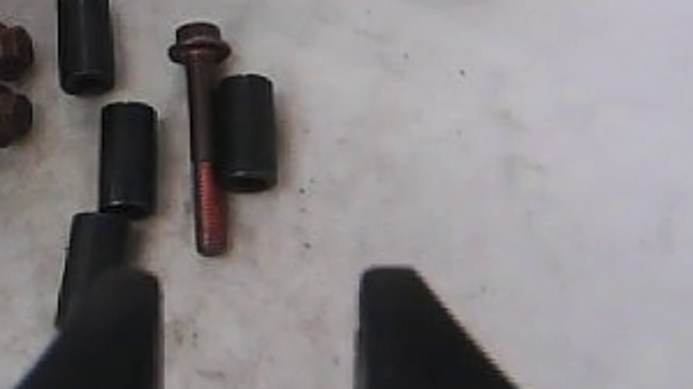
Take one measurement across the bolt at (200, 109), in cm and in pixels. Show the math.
True size ≈ 7.3 cm
Endpoints: (200, 24), (200, 253)
Size in the image = 253 - 24 = 229 px
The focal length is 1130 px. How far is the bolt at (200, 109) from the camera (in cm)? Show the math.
Depth = focal length · true size / size in the image = 1130 · 7.3 / 229 = 36.0 cm
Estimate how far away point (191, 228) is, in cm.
35.3
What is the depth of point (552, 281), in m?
0.327
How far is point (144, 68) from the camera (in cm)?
38.0
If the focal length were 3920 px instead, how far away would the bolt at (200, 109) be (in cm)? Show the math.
Depth = focal length · true size / size in the image = 3920 · 7.3 / 229 = 125.0 cm
